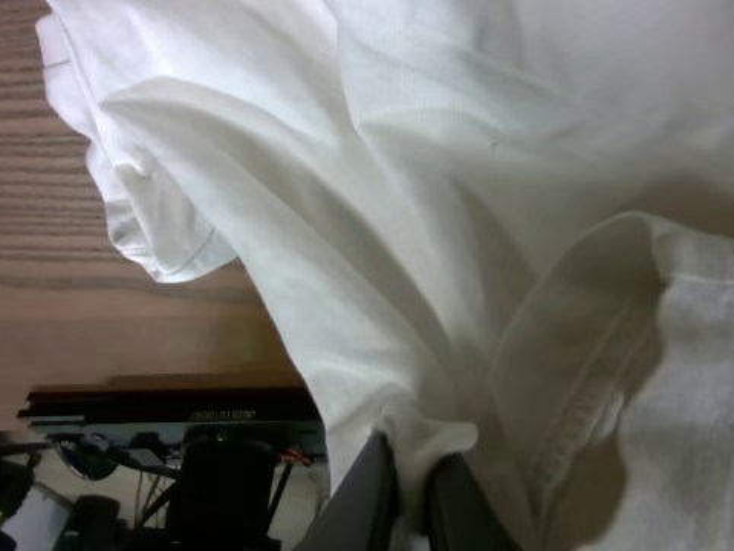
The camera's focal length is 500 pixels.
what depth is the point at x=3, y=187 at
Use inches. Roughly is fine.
About 9 inches
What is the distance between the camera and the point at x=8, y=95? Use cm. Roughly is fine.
About 21 centimeters
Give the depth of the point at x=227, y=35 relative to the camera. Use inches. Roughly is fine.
About 6 inches
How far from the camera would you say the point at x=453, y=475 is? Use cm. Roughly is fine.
About 7 centimeters
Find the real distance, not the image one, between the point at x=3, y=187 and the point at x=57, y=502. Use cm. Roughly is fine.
About 243 centimeters
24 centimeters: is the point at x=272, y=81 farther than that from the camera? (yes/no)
No
